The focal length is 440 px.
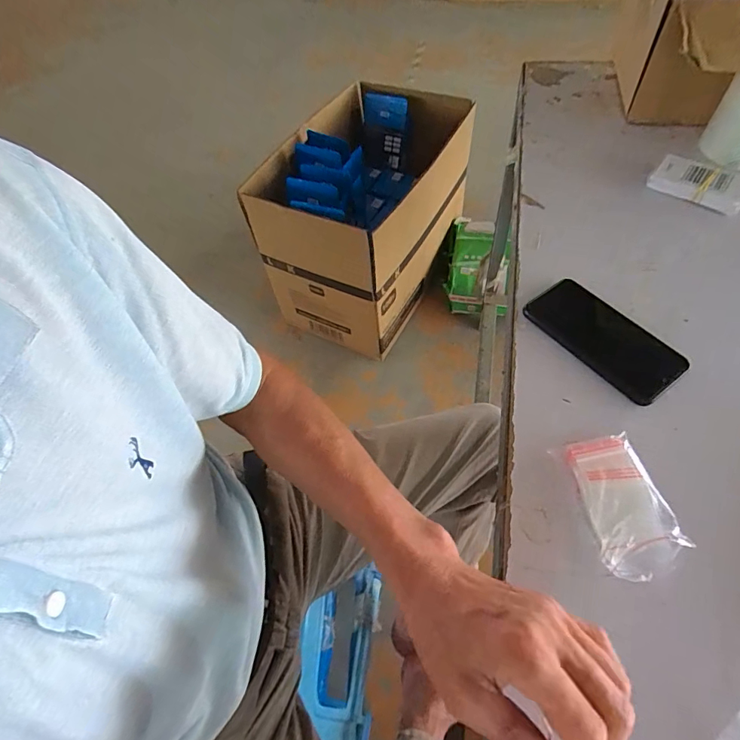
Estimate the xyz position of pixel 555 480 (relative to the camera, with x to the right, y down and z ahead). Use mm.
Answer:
(166, 98, 395)

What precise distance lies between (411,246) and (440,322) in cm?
35.9

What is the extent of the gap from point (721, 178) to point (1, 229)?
78.0 cm

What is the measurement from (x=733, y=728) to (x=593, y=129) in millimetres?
758

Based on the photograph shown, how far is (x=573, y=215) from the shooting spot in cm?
61.2

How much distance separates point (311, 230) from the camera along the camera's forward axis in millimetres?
1096

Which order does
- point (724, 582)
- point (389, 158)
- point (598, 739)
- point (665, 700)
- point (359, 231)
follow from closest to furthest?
point (598, 739), point (665, 700), point (724, 582), point (359, 231), point (389, 158)

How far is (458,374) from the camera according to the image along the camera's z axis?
1.450 m

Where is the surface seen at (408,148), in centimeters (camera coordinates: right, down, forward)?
(12.4, -72.3, 144.5)

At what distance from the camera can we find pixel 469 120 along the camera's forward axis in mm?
1315

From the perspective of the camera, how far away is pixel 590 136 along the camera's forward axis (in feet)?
2.301

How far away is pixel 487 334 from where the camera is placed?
4.254ft

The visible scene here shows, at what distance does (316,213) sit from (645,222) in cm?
70.4

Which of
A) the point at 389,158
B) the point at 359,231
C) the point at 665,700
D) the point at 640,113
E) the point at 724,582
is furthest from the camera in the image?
the point at 389,158

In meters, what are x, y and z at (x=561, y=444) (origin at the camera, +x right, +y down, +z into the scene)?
(0.176, 0.069, 0.410)

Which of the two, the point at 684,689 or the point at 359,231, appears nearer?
the point at 684,689

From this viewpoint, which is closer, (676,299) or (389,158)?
(676,299)

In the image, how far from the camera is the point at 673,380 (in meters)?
0.437

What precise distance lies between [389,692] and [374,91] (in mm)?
1679

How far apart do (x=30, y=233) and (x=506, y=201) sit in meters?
1.033

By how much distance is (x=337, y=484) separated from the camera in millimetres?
339

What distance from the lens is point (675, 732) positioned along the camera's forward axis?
30.1 centimetres

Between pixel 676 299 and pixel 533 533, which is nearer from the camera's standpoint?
pixel 533 533
